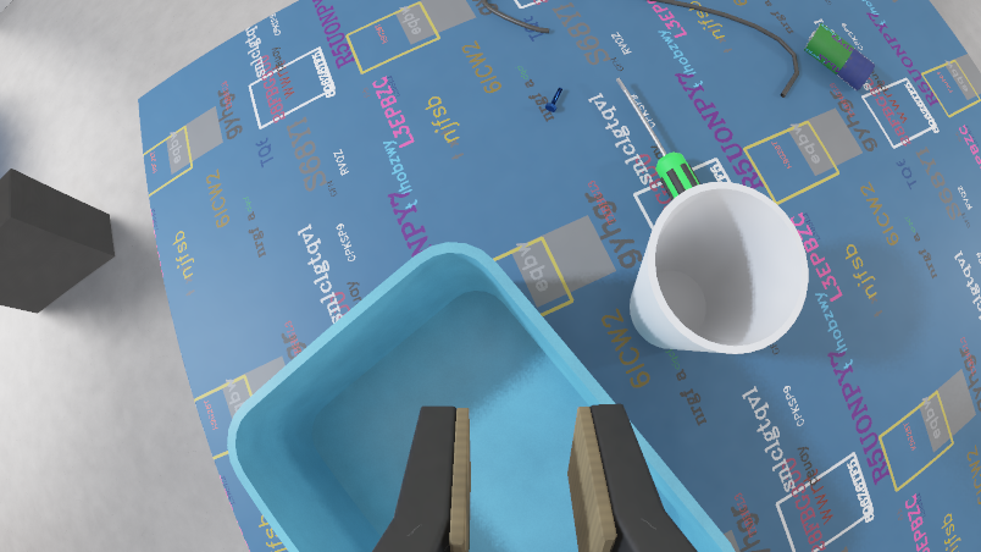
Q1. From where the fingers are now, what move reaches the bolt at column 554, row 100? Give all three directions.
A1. right 3.7 centimetres / up 1.7 centimetres / forward 26.5 centimetres

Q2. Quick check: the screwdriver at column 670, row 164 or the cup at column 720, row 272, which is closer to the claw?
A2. the cup

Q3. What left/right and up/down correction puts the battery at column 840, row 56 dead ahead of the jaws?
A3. right 24.2 centimetres / up 7.0 centimetres

